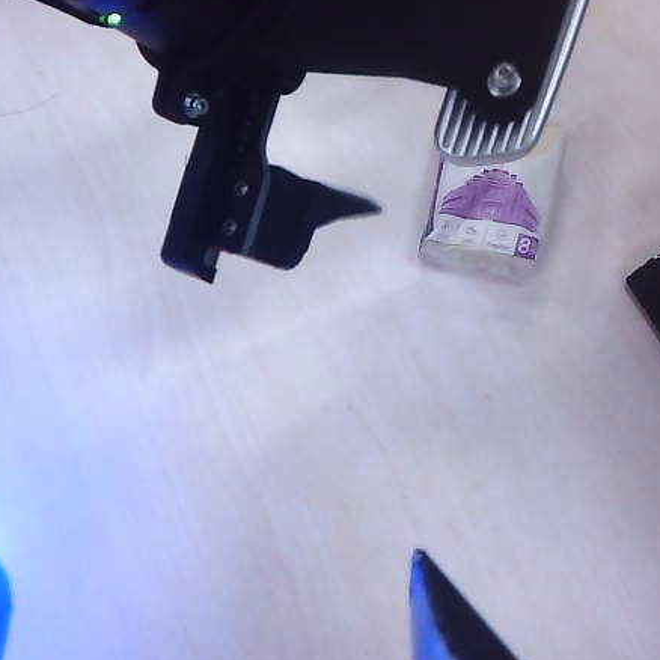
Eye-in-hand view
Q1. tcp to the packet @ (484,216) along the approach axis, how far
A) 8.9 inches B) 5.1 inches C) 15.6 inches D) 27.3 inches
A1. A) 8.9 inches

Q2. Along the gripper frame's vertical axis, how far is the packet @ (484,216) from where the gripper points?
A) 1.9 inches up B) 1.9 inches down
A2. B) 1.9 inches down

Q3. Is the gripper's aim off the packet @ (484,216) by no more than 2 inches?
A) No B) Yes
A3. A) No

